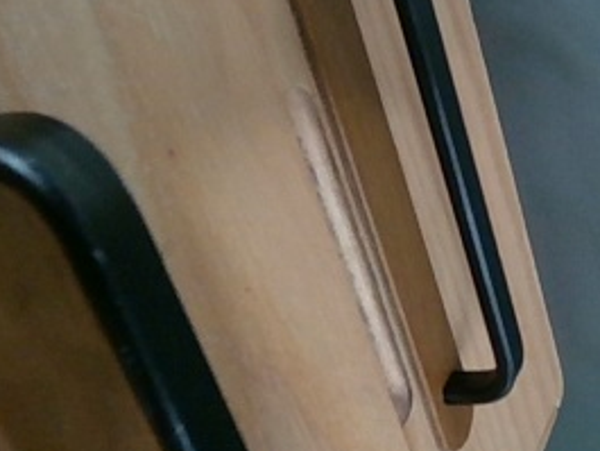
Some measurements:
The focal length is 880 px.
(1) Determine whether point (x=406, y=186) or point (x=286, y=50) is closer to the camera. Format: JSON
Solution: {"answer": "point (x=286, y=50)"}
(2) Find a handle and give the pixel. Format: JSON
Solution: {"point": [155, 368]}
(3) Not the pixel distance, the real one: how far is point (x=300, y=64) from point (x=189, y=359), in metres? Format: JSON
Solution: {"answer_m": 0.12}
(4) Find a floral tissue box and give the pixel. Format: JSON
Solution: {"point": null}
